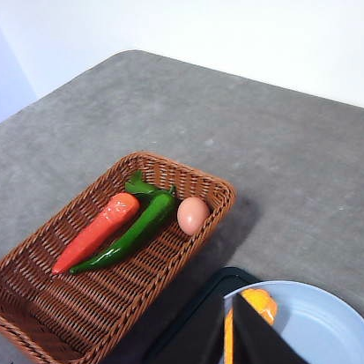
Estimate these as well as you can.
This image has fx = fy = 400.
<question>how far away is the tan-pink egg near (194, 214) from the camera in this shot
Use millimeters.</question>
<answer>504 mm</answer>
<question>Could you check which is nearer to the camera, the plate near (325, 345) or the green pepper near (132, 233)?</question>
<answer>The plate</answer>
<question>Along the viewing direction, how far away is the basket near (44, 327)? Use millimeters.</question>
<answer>460 mm</answer>
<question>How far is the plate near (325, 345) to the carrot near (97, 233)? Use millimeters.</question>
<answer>310 mm</answer>
